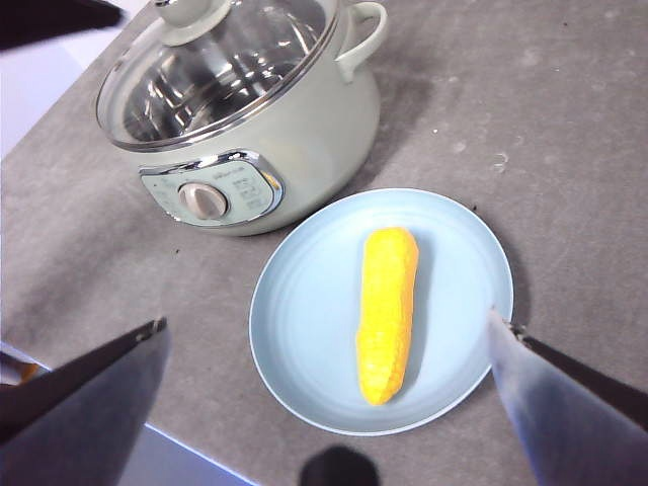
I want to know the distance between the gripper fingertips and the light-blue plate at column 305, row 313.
~24 cm

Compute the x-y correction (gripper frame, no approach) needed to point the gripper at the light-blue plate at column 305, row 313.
2 cm to the left, 12 cm down

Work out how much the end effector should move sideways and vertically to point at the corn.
3 cm to the right, 10 cm down

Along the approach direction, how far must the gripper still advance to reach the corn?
~15 cm

